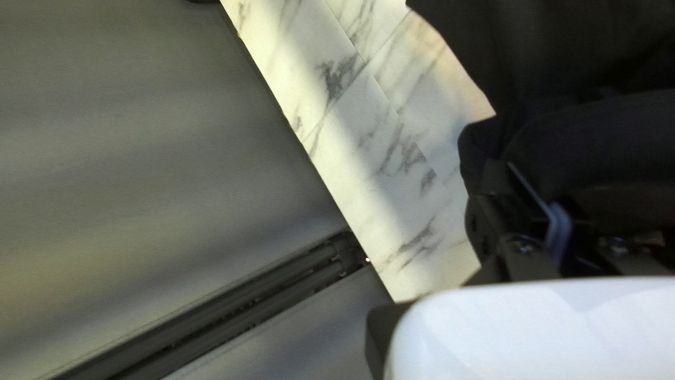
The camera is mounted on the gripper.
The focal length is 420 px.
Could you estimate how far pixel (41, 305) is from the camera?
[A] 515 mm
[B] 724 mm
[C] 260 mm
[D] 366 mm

D

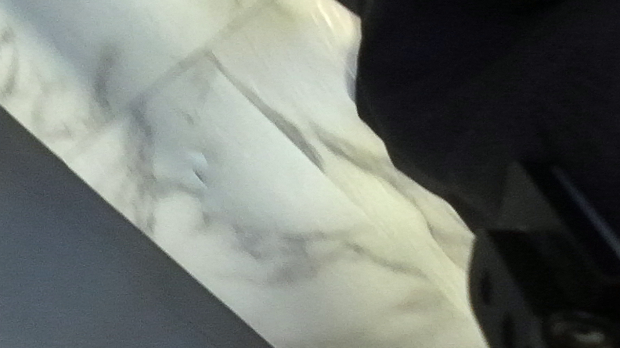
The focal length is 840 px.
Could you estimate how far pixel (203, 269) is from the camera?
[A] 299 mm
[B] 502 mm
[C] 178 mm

B

